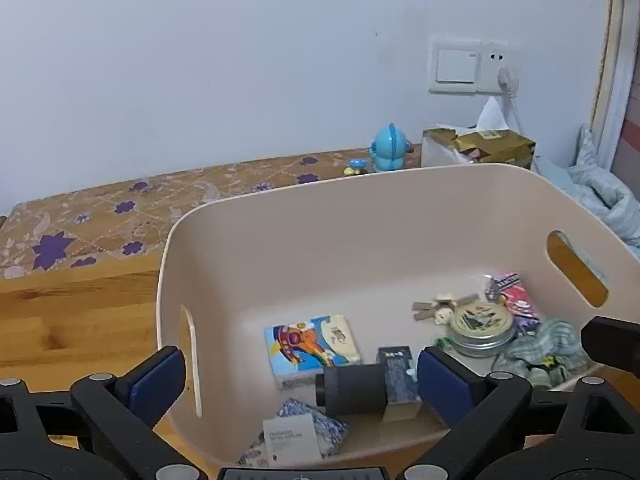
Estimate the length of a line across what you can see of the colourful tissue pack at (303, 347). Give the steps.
Physical span ≈ 6.4 cm
Edges: (269, 358), (351, 334)
Span in pixels = √((351 - 269)² + (358 - 334)²) = 85 px
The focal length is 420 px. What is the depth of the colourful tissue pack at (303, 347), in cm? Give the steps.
Depth = focal length × physical span / span in pixels = 420 × 6.4 / 85 = 31.6 cm
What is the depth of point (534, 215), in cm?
32.3
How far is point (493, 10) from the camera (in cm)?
53.2
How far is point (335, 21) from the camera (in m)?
0.518
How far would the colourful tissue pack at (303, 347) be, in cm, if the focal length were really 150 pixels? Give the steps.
Depth = focal length × physical span / span in pixels = 150 × 6.4 / 85 = 11.3 cm
